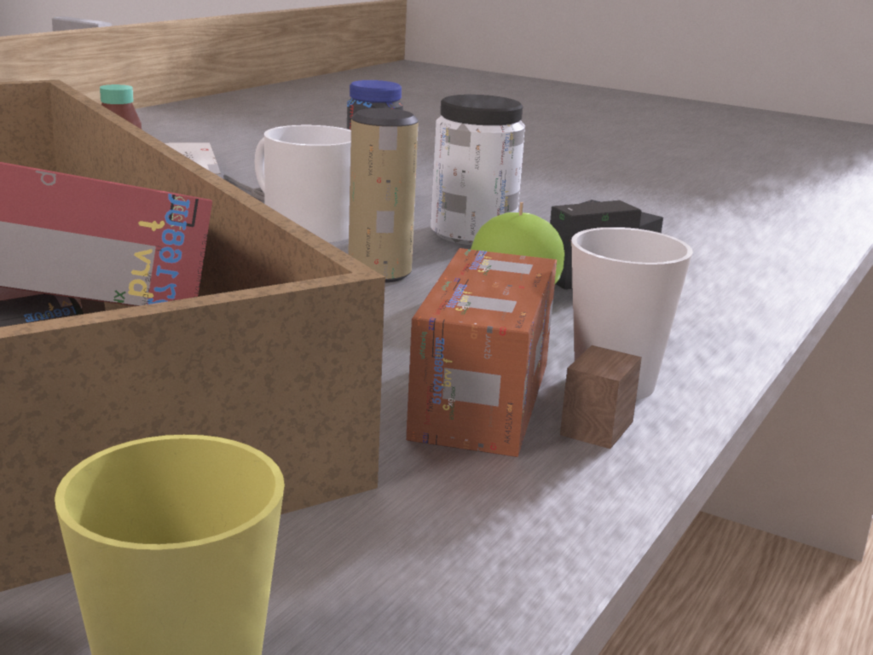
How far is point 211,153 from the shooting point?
1.174 meters

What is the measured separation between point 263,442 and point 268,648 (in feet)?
0.360

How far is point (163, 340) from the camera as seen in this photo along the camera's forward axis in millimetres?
478

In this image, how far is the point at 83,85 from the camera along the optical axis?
140.1 centimetres

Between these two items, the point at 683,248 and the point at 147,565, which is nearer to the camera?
the point at 147,565

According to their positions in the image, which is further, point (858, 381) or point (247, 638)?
point (858, 381)

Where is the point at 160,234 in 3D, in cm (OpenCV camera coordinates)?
(-13.8, -4.6, 53.9)

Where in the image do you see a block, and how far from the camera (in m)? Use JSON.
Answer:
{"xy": [600, 396], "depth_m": 0.624}

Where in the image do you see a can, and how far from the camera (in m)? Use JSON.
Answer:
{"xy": [383, 190], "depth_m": 0.846}

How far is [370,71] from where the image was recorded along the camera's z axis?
1.906 metres

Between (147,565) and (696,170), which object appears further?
(696,170)

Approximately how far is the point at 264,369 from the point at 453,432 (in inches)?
5.76

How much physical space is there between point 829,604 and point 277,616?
4.996ft

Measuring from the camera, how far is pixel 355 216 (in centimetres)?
86.4

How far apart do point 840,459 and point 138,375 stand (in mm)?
1624

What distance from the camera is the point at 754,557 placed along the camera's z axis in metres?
1.890

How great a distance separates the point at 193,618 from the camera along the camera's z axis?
0.359m

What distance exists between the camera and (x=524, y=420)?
62.7cm

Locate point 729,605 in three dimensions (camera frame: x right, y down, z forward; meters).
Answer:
(0.478, 0.454, 1.754)
